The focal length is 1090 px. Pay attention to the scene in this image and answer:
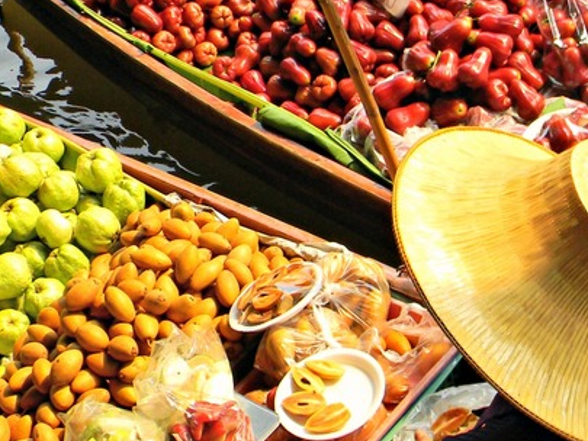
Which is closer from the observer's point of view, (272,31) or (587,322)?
(587,322)

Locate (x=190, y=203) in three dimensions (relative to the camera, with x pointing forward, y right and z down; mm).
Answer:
(3925, -367, -62)

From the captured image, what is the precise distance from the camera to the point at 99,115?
5.85 meters

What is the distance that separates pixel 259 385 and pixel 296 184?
3.63ft

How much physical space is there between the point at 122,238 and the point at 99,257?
120mm

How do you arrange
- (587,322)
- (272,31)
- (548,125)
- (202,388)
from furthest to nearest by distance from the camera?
(272,31) > (548,125) > (202,388) > (587,322)

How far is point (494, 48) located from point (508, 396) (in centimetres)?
284

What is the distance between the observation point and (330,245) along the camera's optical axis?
3630 millimetres

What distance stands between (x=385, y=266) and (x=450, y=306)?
1730 mm

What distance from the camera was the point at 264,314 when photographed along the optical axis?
11.3ft

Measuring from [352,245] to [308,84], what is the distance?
81 cm

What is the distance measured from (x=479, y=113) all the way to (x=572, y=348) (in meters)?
2.57

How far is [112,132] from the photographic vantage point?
5.71m

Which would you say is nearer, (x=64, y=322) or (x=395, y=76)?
(x=64, y=322)

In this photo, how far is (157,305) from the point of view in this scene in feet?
11.4

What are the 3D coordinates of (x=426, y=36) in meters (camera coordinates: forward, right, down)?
(4.63, 0.57, -0.79)

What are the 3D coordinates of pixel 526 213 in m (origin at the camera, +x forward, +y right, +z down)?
(1.90, 0.41, -0.01)

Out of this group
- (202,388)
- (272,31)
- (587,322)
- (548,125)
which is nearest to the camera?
(587,322)

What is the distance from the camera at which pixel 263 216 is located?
3.89 metres

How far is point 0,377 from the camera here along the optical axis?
360cm

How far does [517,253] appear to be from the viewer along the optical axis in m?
1.90

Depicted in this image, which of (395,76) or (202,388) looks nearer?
(202,388)

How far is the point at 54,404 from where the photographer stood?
3.43 metres
